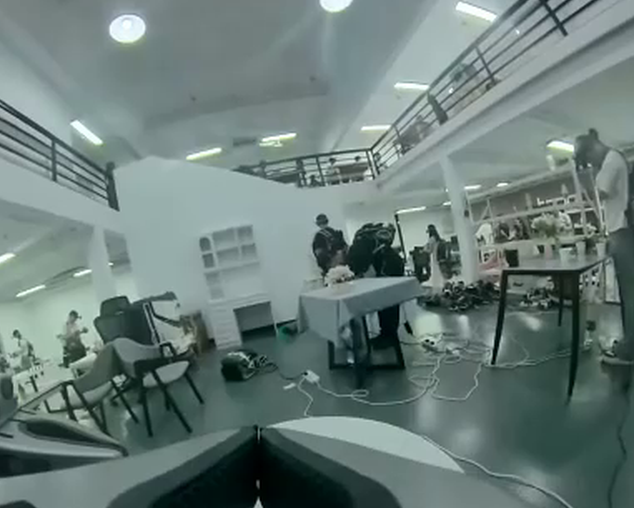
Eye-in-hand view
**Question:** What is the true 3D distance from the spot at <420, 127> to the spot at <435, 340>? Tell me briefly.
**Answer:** Straight line: 4.84 metres.

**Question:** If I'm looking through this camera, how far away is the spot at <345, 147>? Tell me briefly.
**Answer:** The spot at <345, 147> sits about 9.23 metres away.

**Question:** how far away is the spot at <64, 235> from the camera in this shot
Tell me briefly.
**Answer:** 3.03 metres or so.

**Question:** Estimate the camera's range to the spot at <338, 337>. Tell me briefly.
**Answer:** About 1.66 metres.

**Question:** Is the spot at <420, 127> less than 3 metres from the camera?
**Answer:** No.

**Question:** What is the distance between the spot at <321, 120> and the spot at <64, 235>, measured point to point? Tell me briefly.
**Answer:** Looks like 8.14 metres.

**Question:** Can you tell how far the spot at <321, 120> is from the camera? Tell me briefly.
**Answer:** Roughly 8.43 metres.

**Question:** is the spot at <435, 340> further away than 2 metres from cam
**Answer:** Yes.

